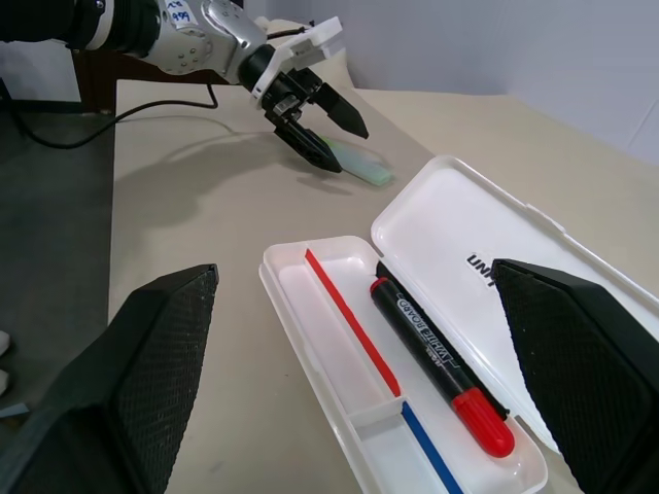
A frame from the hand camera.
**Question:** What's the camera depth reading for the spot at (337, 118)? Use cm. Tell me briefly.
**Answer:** The depth is 46.4 centimeters.

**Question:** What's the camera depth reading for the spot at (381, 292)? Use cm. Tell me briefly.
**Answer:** The depth is 30.3 centimeters.

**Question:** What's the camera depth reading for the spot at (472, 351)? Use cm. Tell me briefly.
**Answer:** The depth is 27.7 centimeters.

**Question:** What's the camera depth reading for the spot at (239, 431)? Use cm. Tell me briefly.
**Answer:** The depth is 21.7 centimeters.

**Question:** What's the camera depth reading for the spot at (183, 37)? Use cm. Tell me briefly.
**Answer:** The depth is 36.4 centimeters.

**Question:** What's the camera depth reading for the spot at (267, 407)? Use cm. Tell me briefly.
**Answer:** The depth is 23.1 centimeters.

